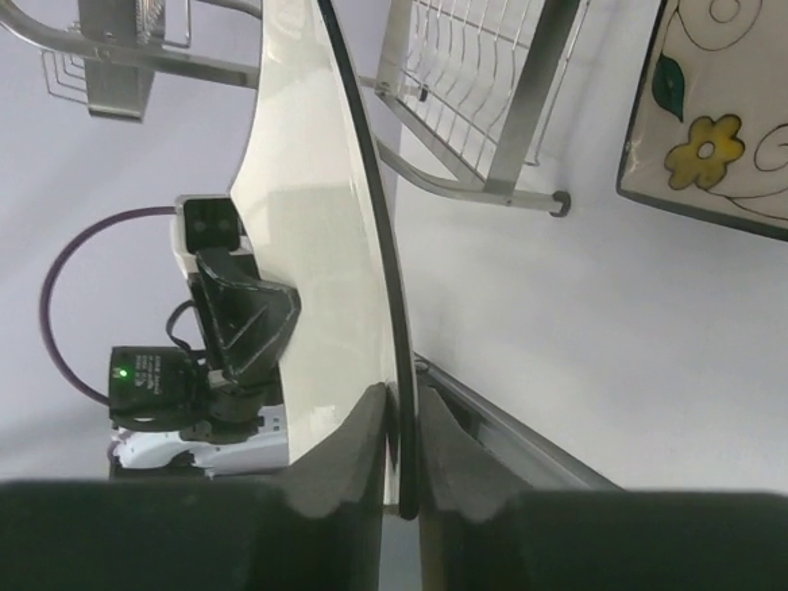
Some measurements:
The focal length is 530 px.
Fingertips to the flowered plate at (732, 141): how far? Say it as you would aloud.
Twenty-seven centimetres
